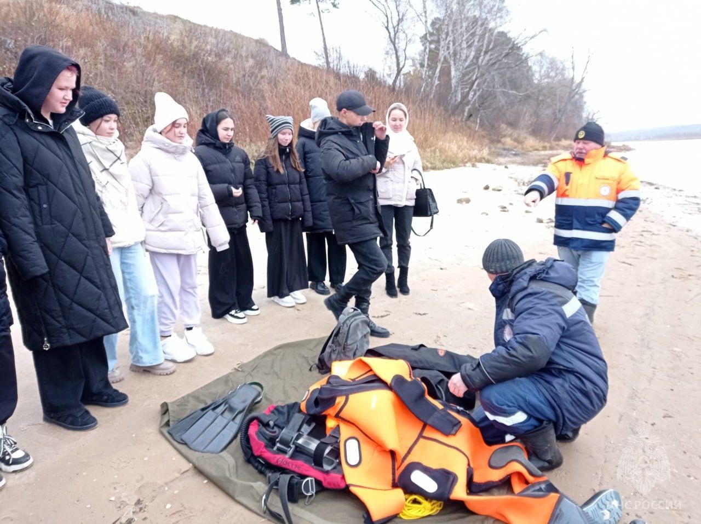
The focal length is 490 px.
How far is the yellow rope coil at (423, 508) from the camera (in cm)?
220.7
